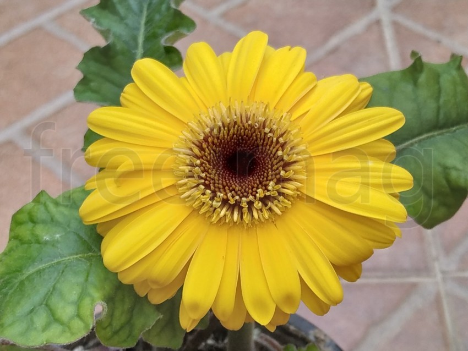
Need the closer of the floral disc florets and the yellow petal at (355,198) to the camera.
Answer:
The yellow petal.
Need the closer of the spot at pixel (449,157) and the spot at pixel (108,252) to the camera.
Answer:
The spot at pixel (108,252).
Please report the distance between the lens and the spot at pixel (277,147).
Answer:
0.245 meters.
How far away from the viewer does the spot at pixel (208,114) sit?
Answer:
0.240 meters.
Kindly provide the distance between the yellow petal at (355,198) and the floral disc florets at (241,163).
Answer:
0.050 meters.
